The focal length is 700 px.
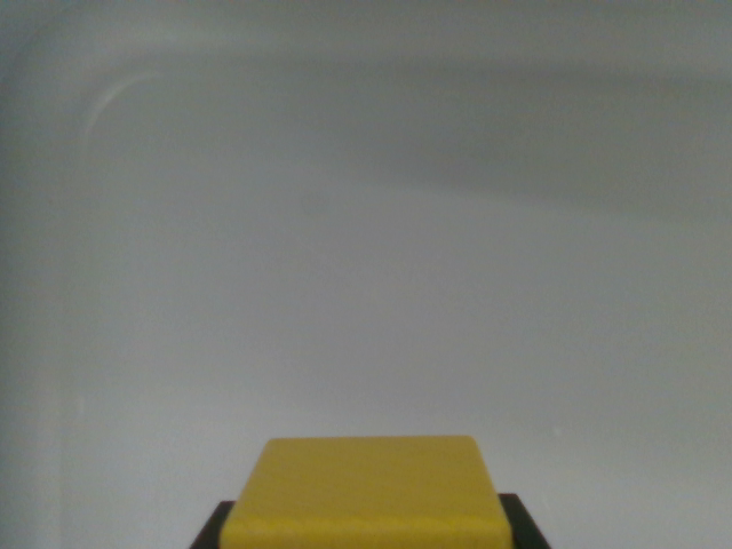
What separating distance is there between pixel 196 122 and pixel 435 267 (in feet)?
0.433

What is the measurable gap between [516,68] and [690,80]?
80 mm

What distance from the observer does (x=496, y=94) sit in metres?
0.328

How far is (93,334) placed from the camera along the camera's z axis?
0.340m

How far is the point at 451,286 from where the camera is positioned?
1.106 feet

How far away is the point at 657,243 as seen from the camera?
1.097 ft

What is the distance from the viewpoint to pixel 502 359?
0.340 metres

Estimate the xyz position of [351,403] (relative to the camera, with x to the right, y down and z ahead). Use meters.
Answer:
(-0.009, 0.059, 0.343)

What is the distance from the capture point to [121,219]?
1.097 feet

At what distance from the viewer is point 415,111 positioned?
0.329 m

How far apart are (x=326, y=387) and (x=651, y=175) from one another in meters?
0.185

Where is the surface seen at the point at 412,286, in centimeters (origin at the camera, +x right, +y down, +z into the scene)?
(2.0, 0.2, 33.7)

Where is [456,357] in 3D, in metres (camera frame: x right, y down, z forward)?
(0.042, 0.037, 0.340)

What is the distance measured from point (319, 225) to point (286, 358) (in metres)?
0.067

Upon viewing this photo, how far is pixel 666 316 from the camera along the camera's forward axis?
0.338 meters

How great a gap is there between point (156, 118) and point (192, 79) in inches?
0.99

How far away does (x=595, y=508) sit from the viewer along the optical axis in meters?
0.347

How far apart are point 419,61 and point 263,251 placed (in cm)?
11.5
